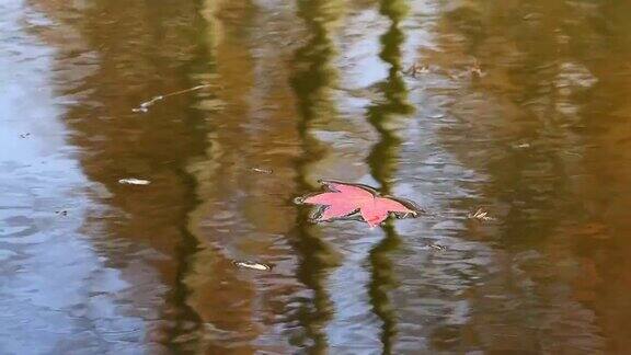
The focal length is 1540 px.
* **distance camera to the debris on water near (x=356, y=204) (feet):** 4.3
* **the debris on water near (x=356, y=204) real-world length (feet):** 0.4
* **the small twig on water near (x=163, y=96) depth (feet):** 5.0
